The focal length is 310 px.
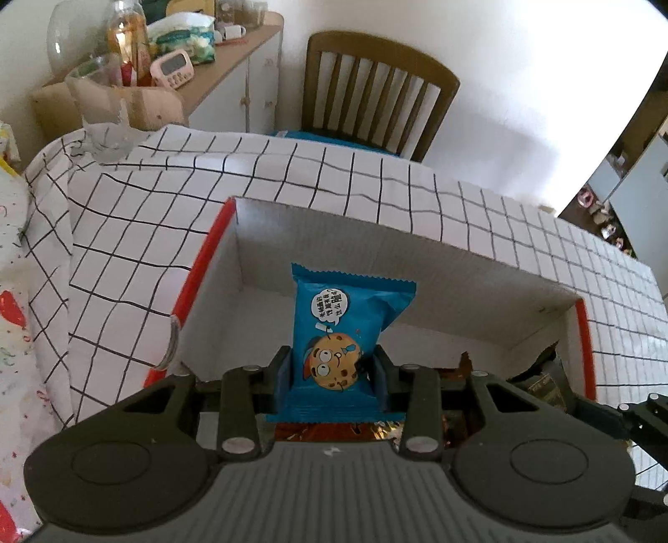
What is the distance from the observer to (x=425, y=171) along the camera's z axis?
0.392m

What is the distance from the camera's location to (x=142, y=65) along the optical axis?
0.331 m

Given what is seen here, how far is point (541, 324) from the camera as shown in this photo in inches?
8.98

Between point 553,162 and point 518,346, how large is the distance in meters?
1.077

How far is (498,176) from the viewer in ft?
3.427

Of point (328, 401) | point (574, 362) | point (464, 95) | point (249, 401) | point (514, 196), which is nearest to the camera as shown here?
point (249, 401)

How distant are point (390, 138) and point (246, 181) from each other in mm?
730

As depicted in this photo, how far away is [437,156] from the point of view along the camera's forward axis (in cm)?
102.9

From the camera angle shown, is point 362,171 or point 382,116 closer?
point 362,171

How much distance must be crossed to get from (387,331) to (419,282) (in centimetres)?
6.4

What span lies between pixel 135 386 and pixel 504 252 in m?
0.413

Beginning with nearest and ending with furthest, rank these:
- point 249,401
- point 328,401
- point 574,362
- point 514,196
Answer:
point 249,401
point 328,401
point 574,362
point 514,196

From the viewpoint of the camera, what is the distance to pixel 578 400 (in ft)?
0.423

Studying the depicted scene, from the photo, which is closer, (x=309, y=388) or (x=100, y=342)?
(x=309, y=388)

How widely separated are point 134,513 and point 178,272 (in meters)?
0.255

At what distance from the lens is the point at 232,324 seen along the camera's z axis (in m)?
0.245

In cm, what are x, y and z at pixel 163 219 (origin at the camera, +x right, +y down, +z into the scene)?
(-17.4, -6.1, 29.0)

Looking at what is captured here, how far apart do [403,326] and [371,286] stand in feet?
0.471

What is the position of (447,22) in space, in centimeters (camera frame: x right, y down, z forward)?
(33.0, -72.2, 61.5)

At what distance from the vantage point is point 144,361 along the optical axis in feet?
0.710

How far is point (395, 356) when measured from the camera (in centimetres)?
25.4

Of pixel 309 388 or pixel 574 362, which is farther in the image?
pixel 574 362

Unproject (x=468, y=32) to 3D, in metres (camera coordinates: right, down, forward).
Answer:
(0.396, -0.706, 0.624)
